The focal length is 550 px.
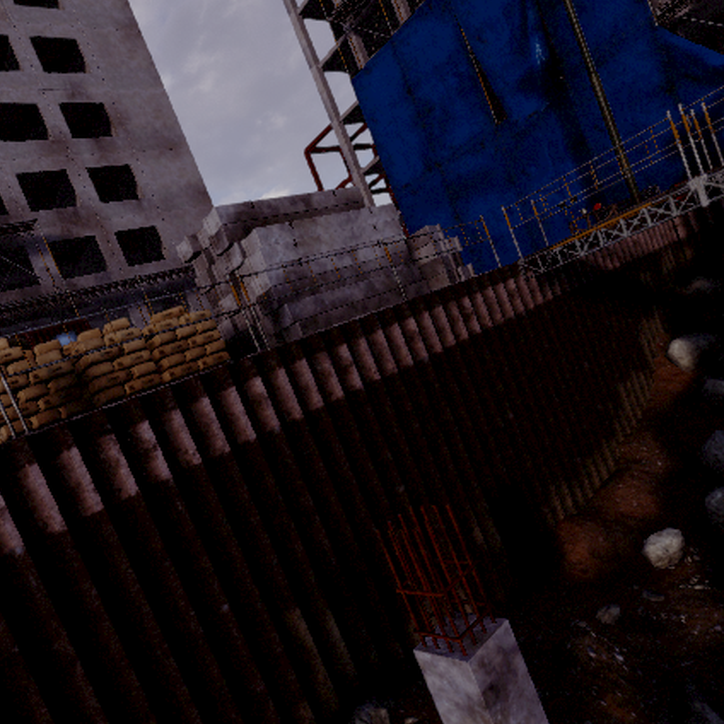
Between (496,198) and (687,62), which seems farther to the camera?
(496,198)

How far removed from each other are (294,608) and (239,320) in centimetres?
609

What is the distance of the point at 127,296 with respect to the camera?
32110 millimetres

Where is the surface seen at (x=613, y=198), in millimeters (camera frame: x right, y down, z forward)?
(12298, -7884, 29143)

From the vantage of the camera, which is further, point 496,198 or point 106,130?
point 106,130

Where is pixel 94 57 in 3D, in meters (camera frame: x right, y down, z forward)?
(-16.72, -18.77, 34.91)

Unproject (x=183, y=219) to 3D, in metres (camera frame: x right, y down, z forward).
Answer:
(-11.74, -9.18, 35.97)

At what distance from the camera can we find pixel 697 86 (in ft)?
84.9

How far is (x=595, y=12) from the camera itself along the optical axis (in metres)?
27.7

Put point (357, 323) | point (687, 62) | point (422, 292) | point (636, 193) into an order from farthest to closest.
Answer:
point (687, 62), point (636, 193), point (422, 292), point (357, 323)

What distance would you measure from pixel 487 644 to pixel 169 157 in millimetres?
38301

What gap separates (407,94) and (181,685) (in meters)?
35.4

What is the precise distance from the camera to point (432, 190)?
1414 inches

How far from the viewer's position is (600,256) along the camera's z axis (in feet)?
57.8

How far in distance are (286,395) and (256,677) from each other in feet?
14.2

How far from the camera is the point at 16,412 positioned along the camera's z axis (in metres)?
7.32

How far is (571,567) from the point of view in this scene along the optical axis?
11790mm

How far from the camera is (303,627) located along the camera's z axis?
8.07 meters

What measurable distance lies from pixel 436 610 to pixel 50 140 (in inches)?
1425

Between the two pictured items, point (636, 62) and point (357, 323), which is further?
point (636, 62)

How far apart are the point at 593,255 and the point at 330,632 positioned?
552 inches

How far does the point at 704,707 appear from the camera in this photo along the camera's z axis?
7.42 m

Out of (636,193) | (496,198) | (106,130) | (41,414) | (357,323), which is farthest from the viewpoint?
(106,130)
